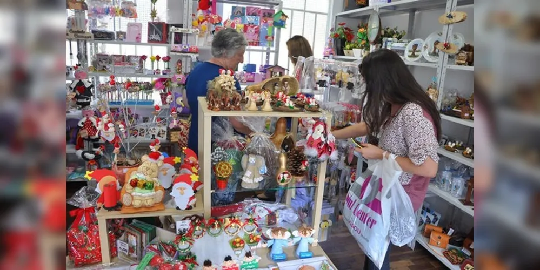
dist the person with gray hair at 210,70 to the wooden display shelf at 207,154? Answer: 0.94 metres
From this vantage point, how far off is the wooden display shelf at 207,154? Answer: 1.96 metres
Camera-to-person with gray hair range? Answer: 2.77 metres
